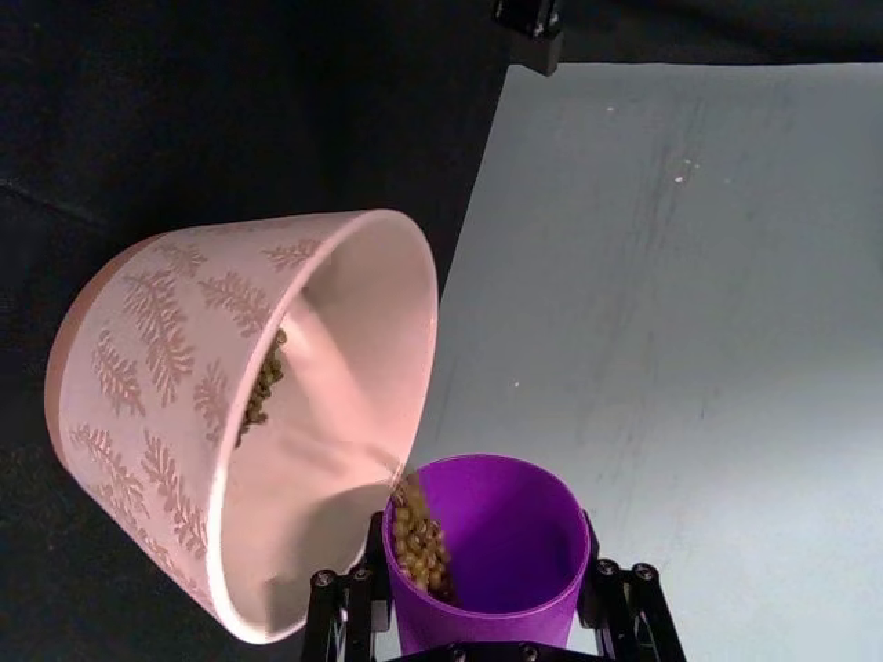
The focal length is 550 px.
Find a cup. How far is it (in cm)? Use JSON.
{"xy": [167, 338], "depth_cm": 13.1}
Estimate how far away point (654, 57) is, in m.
0.669
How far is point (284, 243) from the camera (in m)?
0.138
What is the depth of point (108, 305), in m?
0.149
